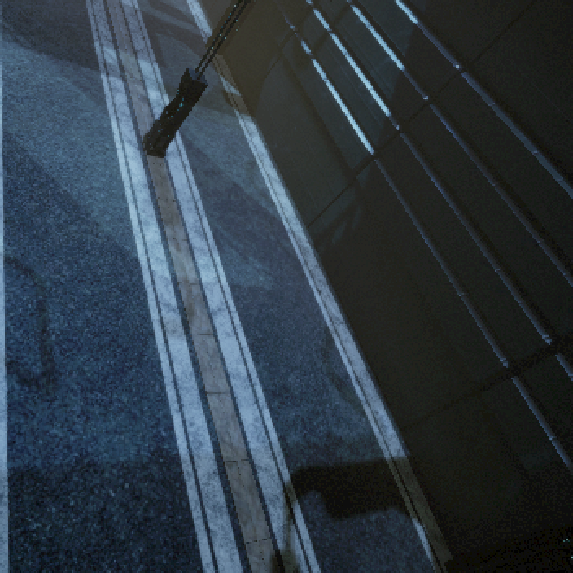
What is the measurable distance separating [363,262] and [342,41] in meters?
6.72

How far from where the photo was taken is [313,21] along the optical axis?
51.8 feet

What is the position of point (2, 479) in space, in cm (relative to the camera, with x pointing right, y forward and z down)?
(-392, 701, 263)

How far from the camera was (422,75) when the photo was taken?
12.8 m

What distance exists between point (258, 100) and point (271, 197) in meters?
4.64

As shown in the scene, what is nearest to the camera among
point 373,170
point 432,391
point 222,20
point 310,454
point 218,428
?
point 218,428

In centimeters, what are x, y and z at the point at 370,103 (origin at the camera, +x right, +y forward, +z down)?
(217, 1395, -496)

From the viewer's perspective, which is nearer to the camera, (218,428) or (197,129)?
(218,428)

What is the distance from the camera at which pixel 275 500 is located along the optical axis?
9773mm

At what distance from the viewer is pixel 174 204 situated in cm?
1255

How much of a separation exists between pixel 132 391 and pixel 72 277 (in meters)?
2.44

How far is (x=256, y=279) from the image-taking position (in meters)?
12.9

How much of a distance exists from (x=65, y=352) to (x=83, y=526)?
2.66 metres

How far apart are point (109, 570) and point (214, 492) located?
83.4 inches

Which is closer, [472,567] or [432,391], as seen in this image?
[472,567]

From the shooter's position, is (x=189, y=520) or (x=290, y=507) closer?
(x=189, y=520)

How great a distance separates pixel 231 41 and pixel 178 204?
10213mm

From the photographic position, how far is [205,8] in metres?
21.2

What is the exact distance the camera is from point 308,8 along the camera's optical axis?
16.1m

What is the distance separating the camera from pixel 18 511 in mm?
6951

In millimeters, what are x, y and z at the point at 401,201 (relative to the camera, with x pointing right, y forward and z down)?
(2689, 13103, -2162)

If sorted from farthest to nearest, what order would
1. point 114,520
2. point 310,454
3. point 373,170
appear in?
1. point 373,170
2. point 310,454
3. point 114,520

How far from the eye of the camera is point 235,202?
46.7ft
